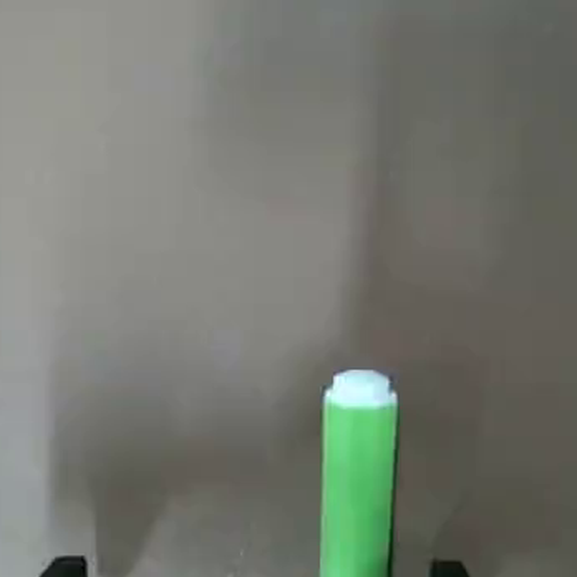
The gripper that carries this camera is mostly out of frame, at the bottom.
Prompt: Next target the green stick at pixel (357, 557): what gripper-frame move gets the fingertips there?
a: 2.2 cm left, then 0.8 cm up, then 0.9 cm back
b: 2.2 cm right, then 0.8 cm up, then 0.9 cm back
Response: b

